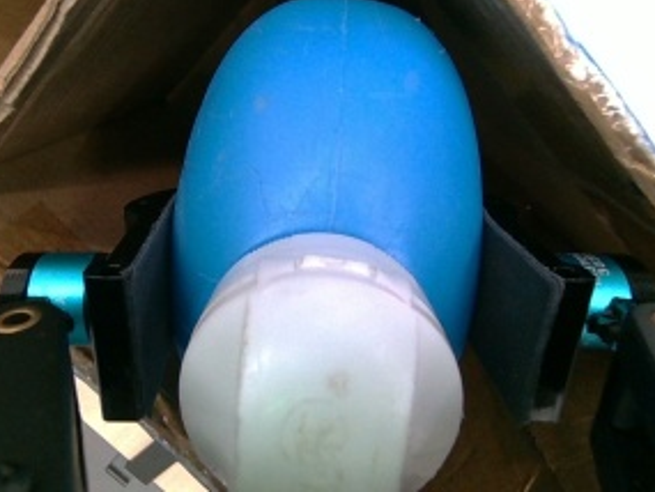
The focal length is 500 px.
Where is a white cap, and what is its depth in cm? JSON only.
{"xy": [322, 396], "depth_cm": 5.9}
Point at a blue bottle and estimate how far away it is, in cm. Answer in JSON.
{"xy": [327, 212], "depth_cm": 8.1}
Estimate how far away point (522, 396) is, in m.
0.082
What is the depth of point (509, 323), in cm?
8.6
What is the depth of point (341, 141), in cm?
8.4
